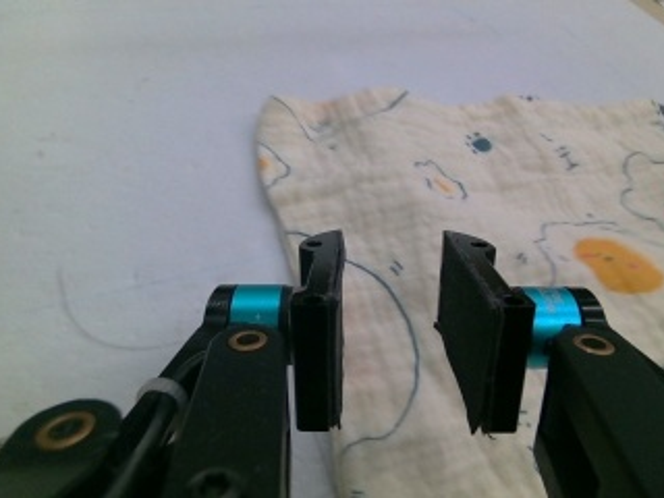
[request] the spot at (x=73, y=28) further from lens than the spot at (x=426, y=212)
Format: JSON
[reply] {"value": true}
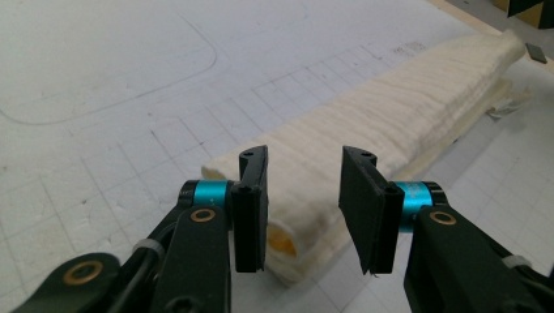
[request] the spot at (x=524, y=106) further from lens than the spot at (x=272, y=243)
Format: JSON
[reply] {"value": true}
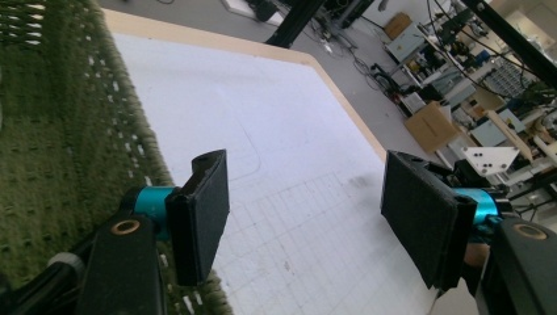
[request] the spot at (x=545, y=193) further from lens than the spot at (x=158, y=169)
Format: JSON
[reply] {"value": true}
